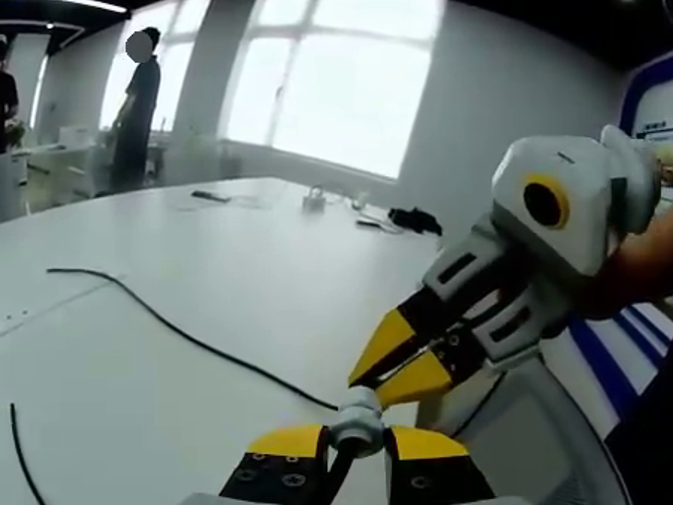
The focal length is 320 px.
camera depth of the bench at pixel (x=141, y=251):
638 mm
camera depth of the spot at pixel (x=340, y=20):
2191 mm
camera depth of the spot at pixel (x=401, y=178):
2315 mm
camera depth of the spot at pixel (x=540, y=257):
150 mm
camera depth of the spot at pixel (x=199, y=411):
301 mm
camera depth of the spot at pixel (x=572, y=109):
1660 mm
